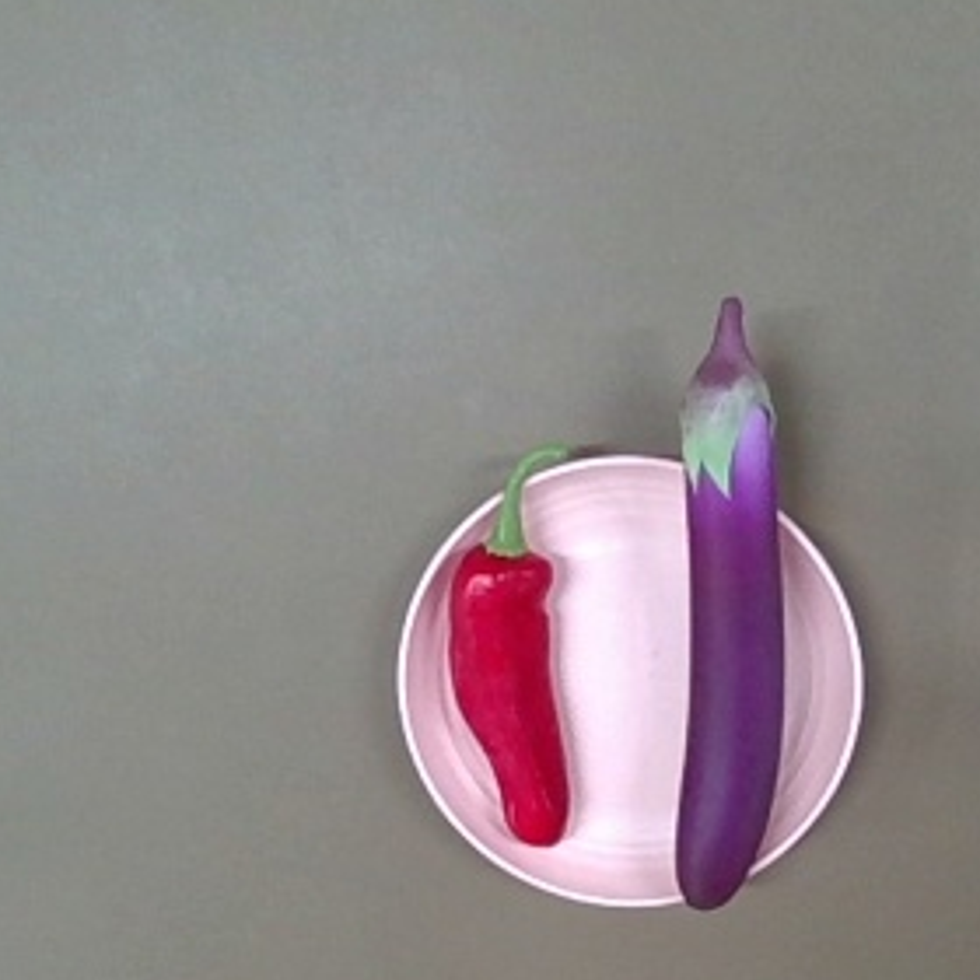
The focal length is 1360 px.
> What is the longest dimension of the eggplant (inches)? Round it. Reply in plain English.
10 inches.
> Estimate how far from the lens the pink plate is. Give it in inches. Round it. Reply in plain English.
Looks like 23 inches.
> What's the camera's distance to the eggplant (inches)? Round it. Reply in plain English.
Maybe 21 inches.
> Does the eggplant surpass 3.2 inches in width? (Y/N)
N
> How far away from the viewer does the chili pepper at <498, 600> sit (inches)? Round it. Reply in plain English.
The camera is 22 inches from the chili pepper at <498, 600>.
